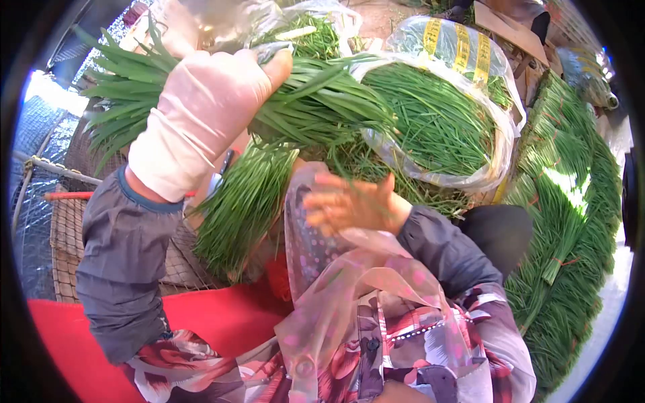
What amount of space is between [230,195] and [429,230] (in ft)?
1.772

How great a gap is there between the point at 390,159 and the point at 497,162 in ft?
1.206

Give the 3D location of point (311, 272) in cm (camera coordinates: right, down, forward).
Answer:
(-3.0, 15.7, 43.0)

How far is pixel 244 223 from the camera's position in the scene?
0.577 m

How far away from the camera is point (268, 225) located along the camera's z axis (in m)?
0.584

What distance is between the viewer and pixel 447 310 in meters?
0.177

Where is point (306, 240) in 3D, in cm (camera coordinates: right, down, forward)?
(-4.0, 8.8, 44.3)

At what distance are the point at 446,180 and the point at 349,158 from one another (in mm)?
359

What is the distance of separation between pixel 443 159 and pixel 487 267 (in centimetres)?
40.9

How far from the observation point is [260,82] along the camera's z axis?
4.87 inches

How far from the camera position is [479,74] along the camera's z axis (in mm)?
514

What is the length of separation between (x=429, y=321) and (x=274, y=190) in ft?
1.631

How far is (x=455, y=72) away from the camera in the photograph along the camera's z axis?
0.528 metres

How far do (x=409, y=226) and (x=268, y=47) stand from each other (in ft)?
2.543

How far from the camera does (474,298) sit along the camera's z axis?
0.205 m

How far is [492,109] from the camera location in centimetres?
46.2

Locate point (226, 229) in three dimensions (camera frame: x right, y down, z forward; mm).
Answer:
(-303, 90, 580)

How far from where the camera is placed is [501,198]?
2.083ft
